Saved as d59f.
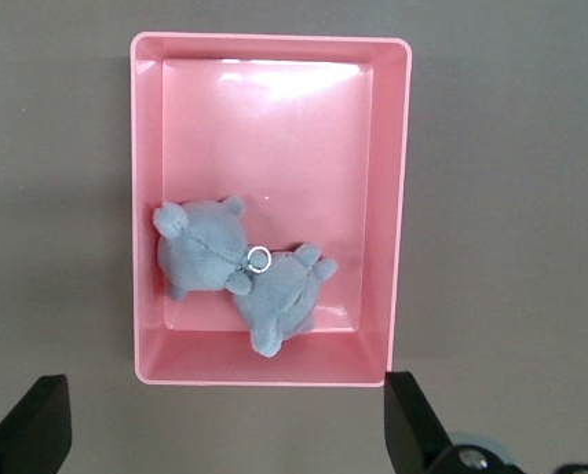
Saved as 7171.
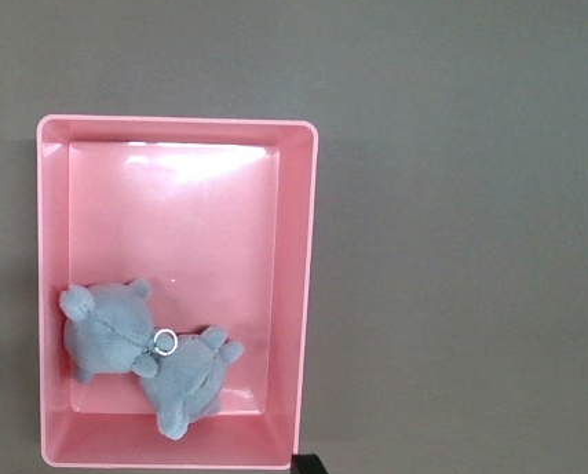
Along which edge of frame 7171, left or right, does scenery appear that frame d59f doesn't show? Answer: right
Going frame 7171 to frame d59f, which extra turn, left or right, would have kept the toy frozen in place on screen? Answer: right
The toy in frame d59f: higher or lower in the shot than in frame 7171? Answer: higher
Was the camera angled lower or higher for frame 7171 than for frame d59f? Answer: higher
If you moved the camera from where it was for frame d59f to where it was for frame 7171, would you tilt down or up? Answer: up
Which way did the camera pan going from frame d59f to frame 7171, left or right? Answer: right
